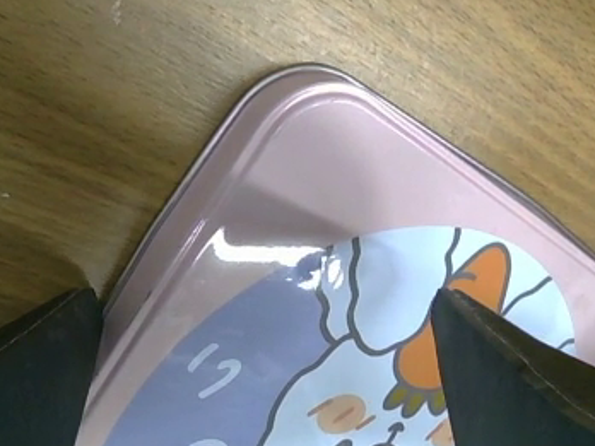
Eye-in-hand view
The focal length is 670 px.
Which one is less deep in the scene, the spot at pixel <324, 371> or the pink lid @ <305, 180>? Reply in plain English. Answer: The pink lid @ <305, 180> is nearer.
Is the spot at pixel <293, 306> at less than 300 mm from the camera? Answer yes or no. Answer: yes
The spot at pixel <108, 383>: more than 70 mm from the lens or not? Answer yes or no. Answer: yes
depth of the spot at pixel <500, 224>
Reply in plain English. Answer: Maybe 184 mm.
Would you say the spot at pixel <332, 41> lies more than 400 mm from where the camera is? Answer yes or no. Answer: no
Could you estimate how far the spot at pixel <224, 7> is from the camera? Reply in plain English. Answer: About 138 mm.
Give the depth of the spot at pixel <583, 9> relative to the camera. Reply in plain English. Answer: That's 178 mm.
